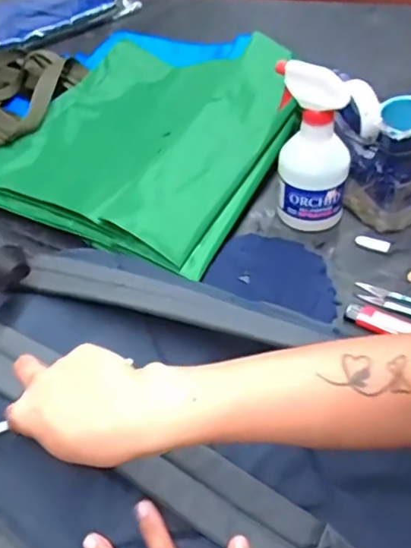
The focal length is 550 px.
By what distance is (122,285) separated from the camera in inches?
20.78

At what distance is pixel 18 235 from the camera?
685mm

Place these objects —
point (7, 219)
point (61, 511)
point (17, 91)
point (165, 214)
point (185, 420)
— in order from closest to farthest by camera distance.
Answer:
point (185, 420) < point (61, 511) < point (165, 214) < point (7, 219) < point (17, 91)

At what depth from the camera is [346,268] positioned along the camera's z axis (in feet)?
2.02

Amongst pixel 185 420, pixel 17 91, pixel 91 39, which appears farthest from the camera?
pixel 91 39

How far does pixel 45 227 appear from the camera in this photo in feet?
2.21

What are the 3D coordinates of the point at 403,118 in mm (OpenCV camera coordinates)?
(245, -194, 688)

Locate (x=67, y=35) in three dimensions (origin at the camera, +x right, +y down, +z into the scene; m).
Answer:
(-0.281, -0.486, 1.088)

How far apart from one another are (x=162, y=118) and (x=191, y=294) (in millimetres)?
340

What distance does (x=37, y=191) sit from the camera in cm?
67.0

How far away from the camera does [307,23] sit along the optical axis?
109.7 cm

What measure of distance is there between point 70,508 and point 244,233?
0.37 m

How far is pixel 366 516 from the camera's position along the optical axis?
433 millimetres

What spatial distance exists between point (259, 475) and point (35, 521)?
0.559ft

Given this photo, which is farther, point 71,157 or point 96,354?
point 71,157

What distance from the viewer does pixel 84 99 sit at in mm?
841

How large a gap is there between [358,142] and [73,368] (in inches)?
16.70

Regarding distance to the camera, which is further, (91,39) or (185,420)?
(91,39)

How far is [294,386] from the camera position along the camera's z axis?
0.34 metres

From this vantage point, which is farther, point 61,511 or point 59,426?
point 61,511

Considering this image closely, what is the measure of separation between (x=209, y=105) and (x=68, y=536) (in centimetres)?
53.7

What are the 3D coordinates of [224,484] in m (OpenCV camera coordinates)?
(0.014, 0.160, 0.433)

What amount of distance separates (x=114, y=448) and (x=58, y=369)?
66mm
